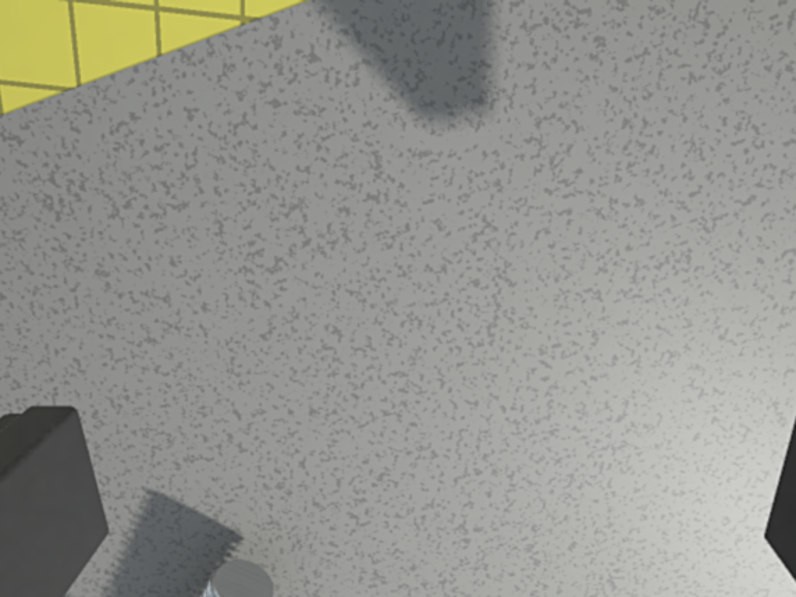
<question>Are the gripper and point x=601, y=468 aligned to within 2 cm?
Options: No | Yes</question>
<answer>No</answer>
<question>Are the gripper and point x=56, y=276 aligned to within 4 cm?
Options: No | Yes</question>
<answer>No</answer>
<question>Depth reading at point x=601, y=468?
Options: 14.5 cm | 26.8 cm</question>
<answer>14.5 cm</answer>
